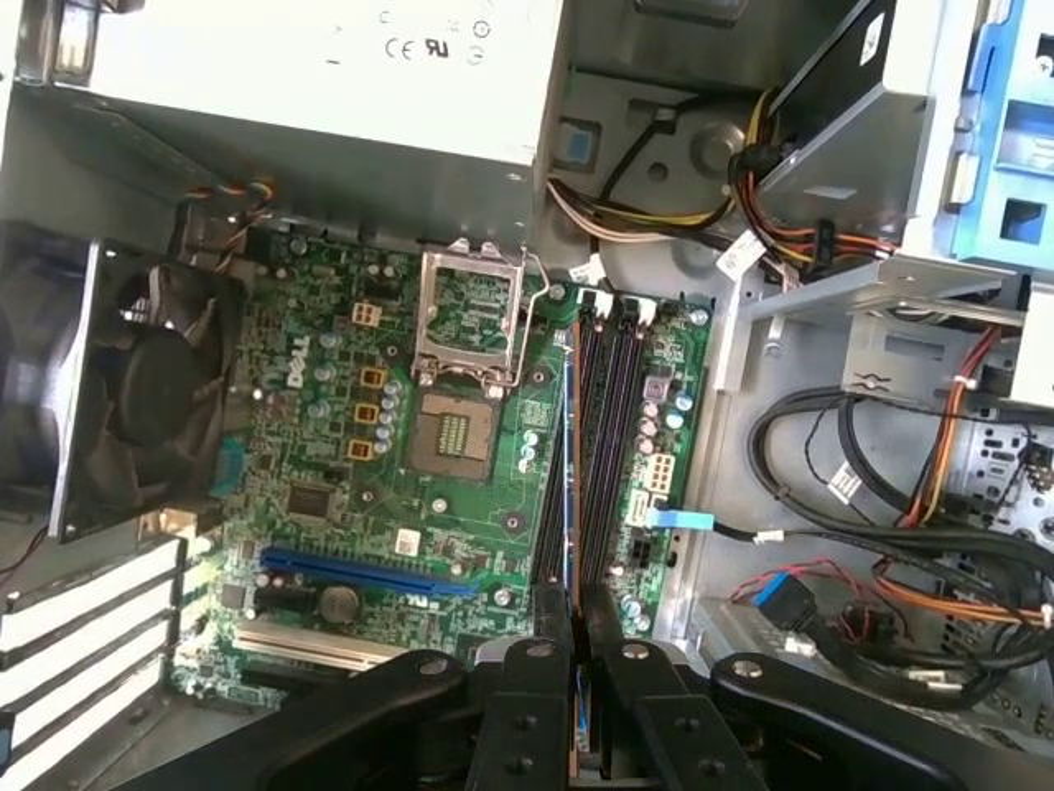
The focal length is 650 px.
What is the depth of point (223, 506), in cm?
33.2
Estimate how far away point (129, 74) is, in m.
0.184
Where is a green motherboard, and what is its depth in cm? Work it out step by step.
Location: (382, 478)
Opposite edges: (246, 463), (540, 518)
Size in pixels = √((540 − 246)² + (518 − 463)²) = 299 px
Physical size ≈ 15.3 cm
Depth = focal length × physical size / size in pixels = 650 × 15.3 / 299 = 33.3 cm
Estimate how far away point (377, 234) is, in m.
0.332
